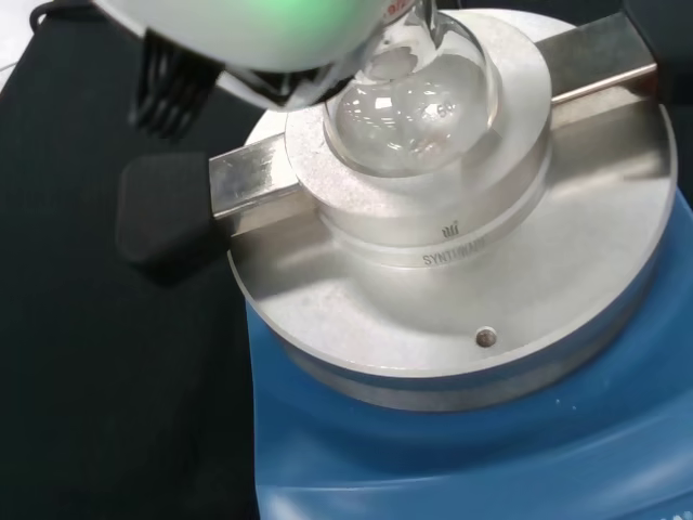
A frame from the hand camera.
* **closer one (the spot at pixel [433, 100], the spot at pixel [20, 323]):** spot at pixel [433, 100]
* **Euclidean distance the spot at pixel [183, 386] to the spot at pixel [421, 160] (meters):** 0.18
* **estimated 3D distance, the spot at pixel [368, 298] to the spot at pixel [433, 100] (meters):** 0.06
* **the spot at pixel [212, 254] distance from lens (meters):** 0.21
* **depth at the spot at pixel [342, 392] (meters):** 0.21
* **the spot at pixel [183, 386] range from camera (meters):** 0.30
